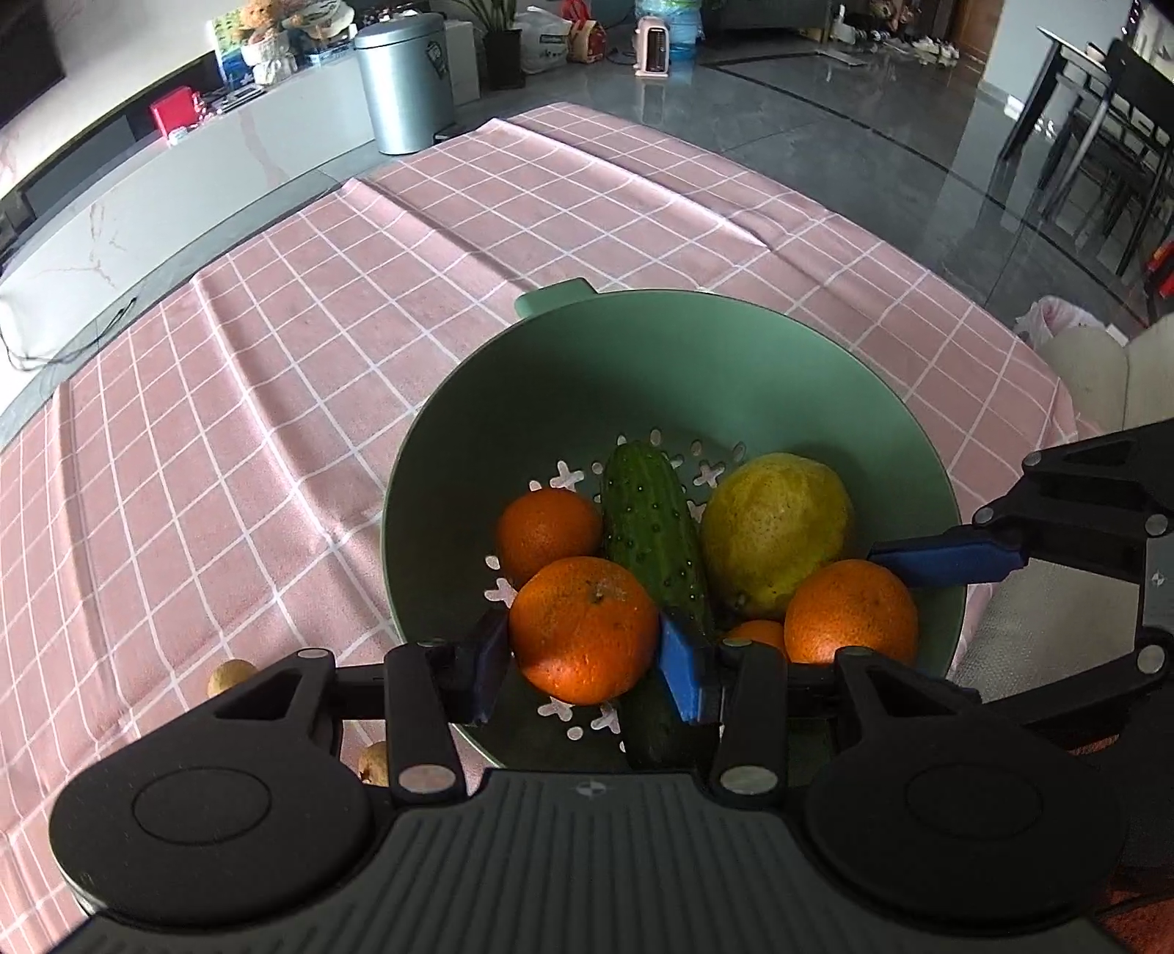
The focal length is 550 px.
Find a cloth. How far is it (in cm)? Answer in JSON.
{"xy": [193, 498], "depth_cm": 26.0}
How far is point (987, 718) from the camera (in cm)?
6.1
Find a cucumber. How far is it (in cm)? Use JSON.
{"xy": [650, 531], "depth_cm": 20.2}
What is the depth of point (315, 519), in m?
0.249
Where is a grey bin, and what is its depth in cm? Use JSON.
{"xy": [401, 54], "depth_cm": 102.0}
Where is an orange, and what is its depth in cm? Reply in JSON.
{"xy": [585, 624], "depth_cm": 13.6}
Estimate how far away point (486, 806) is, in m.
0.055
